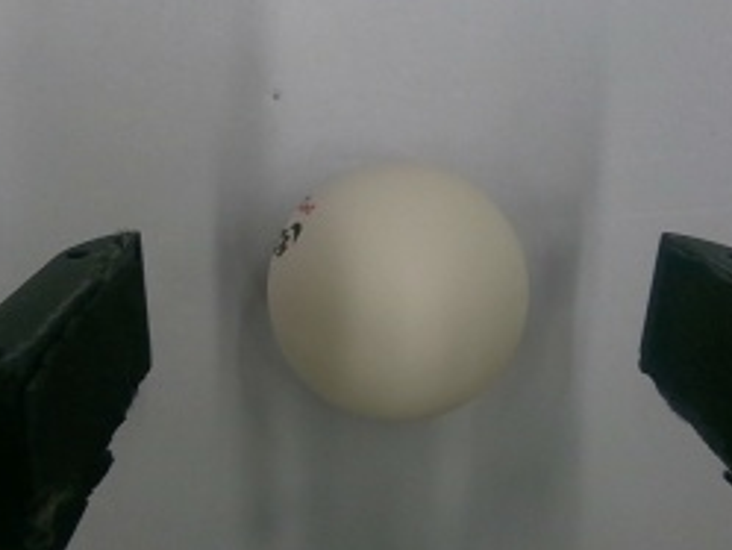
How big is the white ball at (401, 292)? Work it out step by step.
True span ≈ 3.9 cm
Endpoints: (268, 292), (527, 292)
Span in the image = 527 − 268 = 259 px
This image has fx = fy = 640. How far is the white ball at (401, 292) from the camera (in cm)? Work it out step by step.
Depth = focal length × true span ÷ span in the image = 640 × 3.9 ÷ 259 = 9.6 cm
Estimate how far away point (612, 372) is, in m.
0.13
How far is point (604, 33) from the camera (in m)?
0.12
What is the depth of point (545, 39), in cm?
11.7
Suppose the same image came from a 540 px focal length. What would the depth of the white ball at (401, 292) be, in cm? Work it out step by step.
Depth = focal length × true span ÷ span in the image = 540 × 3.9 ÷ 259 = 8.1 cm
